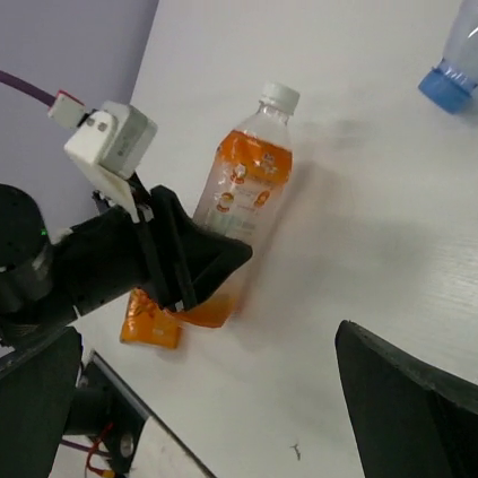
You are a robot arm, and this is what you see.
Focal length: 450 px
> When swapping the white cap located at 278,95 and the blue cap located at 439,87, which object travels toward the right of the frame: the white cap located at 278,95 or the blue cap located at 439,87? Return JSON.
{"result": "the white cap"}
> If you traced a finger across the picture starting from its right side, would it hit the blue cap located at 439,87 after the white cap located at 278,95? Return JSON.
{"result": "no"}
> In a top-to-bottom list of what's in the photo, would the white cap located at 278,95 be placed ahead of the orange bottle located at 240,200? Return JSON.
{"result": "yes"}
